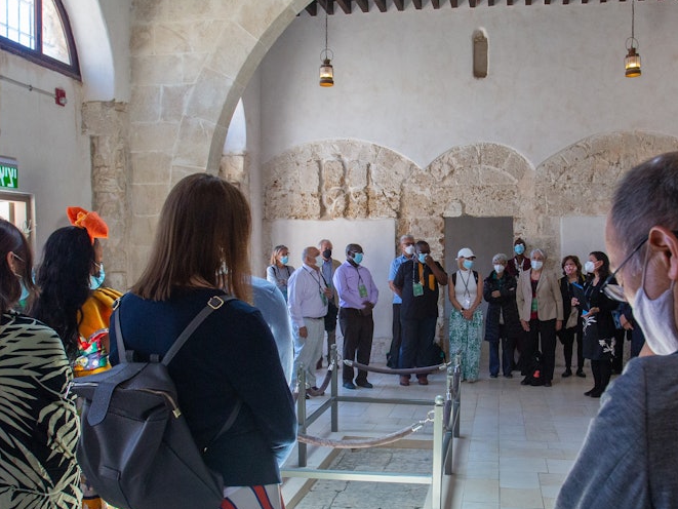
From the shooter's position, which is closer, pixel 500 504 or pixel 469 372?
pixel 500 504

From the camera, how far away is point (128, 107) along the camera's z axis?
736 cm

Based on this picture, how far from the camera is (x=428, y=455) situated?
6008 mm

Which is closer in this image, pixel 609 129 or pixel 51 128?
pixel 51 128

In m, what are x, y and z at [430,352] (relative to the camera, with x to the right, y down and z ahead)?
(1.08, 1.16, 9.12)

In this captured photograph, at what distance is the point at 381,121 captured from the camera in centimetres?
1110

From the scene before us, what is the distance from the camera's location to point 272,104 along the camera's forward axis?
1146cm

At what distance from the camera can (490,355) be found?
377 inches

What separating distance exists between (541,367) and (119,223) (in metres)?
5.01

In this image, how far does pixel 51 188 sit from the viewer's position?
6660mm

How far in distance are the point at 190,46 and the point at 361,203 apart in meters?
4.47

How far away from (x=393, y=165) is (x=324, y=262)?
2098 millimetres

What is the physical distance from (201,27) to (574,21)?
5770mm

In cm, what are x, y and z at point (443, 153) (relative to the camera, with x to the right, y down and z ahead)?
(149, -144, 1093)

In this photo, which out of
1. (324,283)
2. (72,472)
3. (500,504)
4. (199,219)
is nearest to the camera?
(199,219)

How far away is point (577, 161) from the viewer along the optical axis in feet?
34.8

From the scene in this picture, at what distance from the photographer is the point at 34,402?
6.40 ft

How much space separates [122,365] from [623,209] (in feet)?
3.71

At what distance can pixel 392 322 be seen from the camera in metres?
10.7

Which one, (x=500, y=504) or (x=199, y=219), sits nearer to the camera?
(x=199, y=219)

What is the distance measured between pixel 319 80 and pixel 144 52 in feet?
12.0

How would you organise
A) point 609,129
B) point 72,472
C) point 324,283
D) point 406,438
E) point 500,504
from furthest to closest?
point 609,129
point 324,283
point 406,438
point 500,504
point 72,472

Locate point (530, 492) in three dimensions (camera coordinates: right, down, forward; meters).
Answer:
(1.23, 1.53, 4.96)
